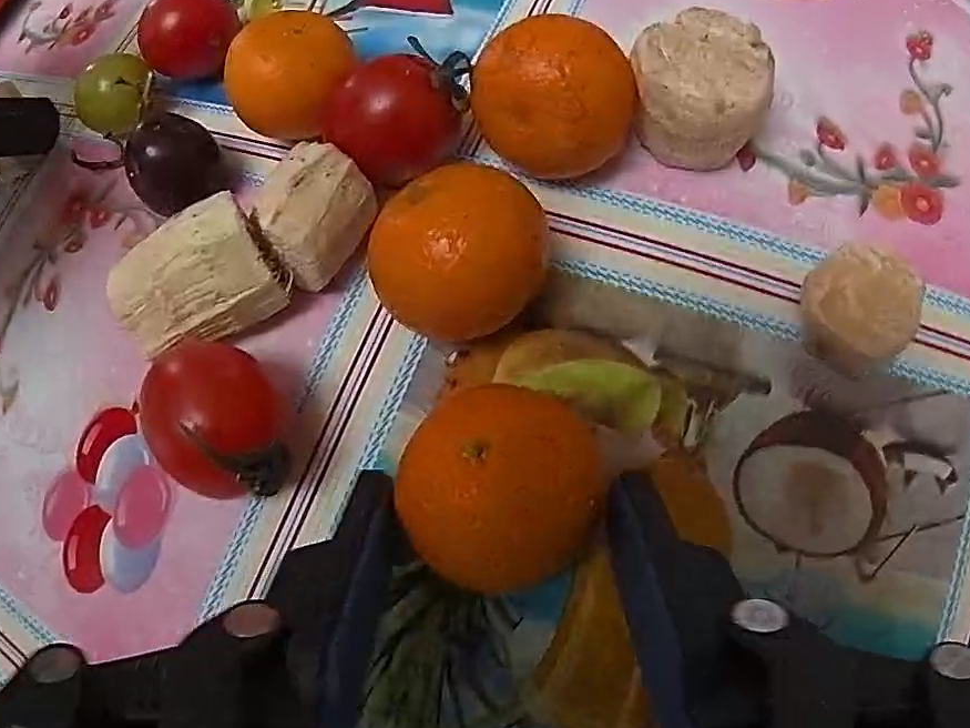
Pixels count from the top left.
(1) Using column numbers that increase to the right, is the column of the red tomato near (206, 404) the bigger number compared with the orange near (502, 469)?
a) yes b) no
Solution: b)
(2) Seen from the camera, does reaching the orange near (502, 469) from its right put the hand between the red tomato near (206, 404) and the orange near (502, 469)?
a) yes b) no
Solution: b)
